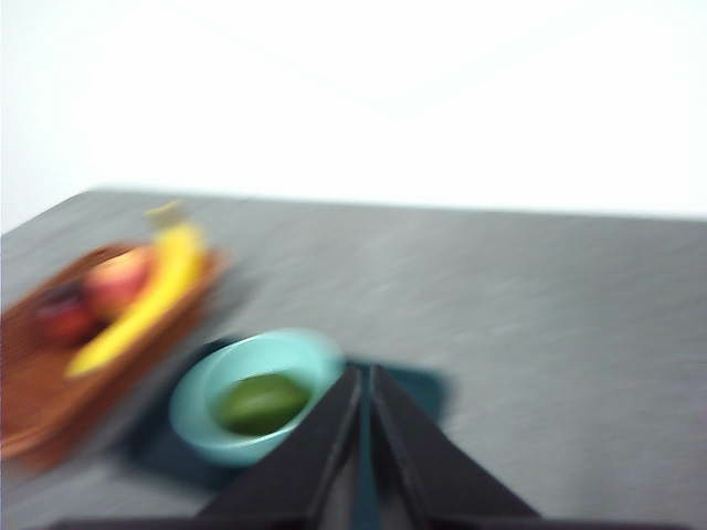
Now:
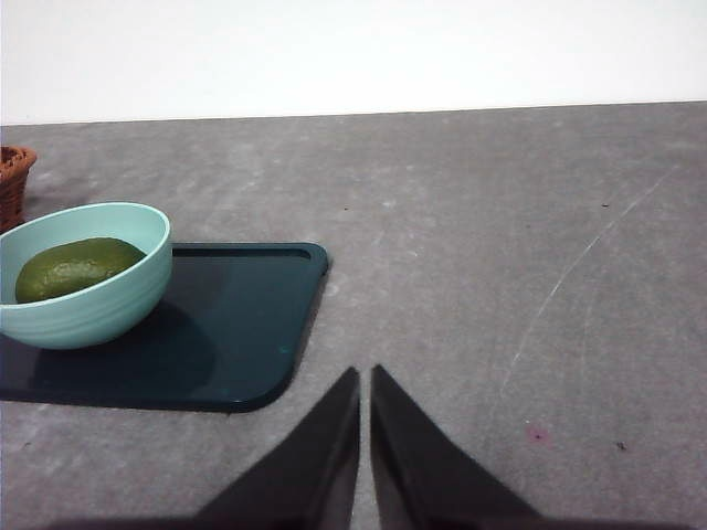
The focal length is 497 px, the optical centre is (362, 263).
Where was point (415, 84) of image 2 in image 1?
[535, 189]
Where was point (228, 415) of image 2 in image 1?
out of view
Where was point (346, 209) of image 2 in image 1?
[466, 331]
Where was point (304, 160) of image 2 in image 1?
[428, 265]
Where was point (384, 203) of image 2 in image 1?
[502, 329]
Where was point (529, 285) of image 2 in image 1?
[632, 448]
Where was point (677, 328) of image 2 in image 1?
out of view
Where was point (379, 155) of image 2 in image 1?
[497, 266]
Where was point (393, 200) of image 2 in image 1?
[510, 326]
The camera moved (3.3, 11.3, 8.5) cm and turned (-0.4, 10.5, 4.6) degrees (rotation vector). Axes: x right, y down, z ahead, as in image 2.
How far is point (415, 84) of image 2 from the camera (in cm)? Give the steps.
Same point in image 1: (535, 189)
Lens distortion: small
With the camera's turn undone = (535, 189) rotated by (0.4, -10.5, -4.6) degrees = (432, 179)
Shift in y = 179 - 84 = 95 px
Pixels from centre = 179 - 263 = -84 px
Depth = (focal length * move down - pixels from centre * move ahead) / shift = (497 * 11.3 - (-84) * 8.5) / 95 = (5616.1 - (-714)) / 95 = 6330.1 / 95 = 66.6 cm
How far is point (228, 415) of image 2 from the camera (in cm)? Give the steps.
Same point in image 1: out of view, so can't triangulate
Depth by eye ≈ 26.6 cm
